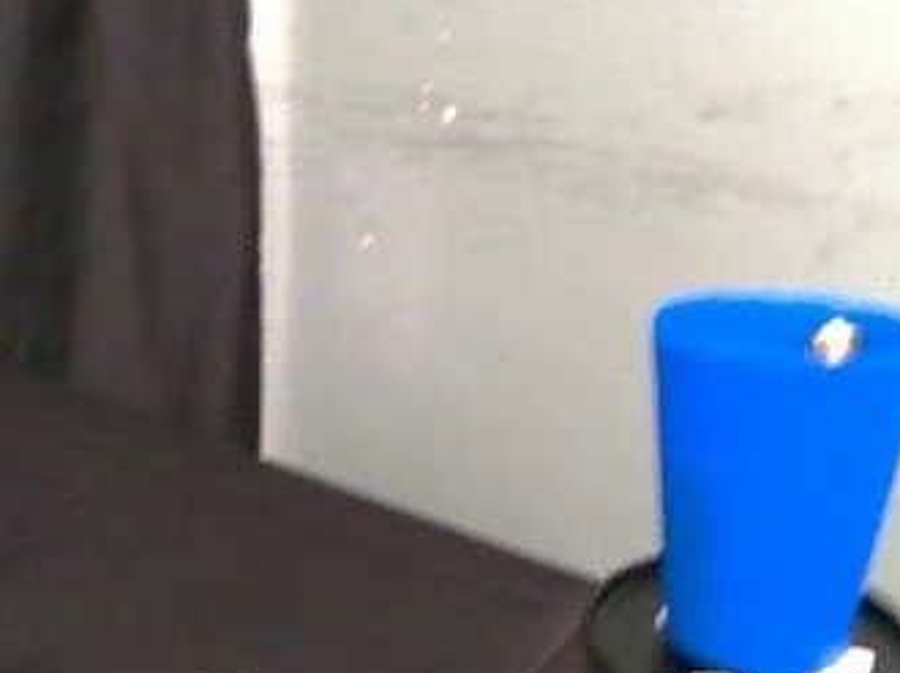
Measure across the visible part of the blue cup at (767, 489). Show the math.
Real size ≈ 4.9 cm
Edges: (664, 489), (890, 489)
Size in the image = 890 − 664 = 226 px
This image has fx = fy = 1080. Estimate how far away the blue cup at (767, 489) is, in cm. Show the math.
Distance = focal length × real size ÷ size in the image = 1080 × 4.9 ÷ 226 = 23.4 cm
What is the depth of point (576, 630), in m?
0.46
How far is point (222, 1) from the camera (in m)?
0.91
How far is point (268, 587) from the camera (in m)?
0.49
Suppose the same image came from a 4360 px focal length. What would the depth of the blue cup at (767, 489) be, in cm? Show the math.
Distance = focal length × real size ÷ size in the image = 4360 × 4.9 ÷ 226 = 94.5 cm
